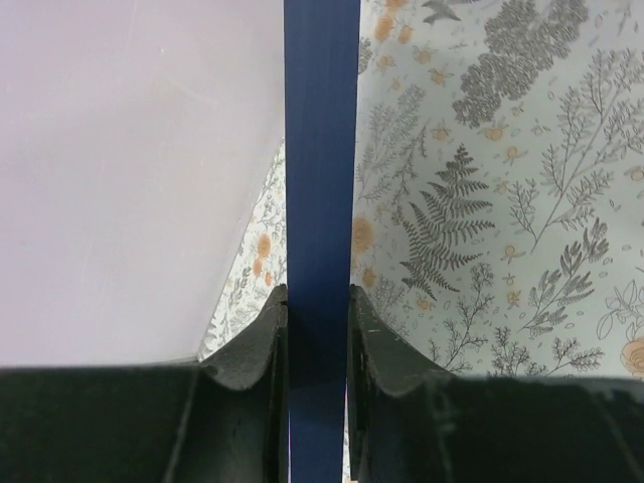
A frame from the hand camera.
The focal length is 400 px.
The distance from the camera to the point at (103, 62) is 19 inches.
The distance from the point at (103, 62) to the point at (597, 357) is 23 inches.
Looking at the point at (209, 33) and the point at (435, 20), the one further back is the point at (209, 33).
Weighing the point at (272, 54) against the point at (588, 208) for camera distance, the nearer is the point at (588, 208).
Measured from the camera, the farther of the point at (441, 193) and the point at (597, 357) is the point at (441, 193).
